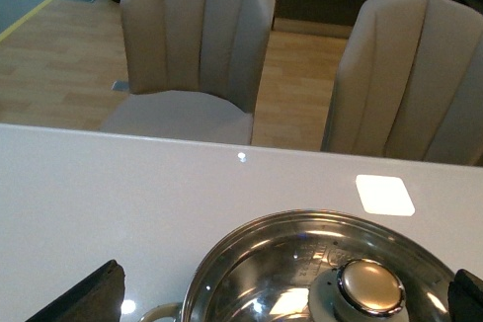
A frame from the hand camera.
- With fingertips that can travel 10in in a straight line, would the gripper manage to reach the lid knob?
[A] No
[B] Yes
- B
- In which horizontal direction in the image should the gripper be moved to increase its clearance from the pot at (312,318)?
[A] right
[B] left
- B
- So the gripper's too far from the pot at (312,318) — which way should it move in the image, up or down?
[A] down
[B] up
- A
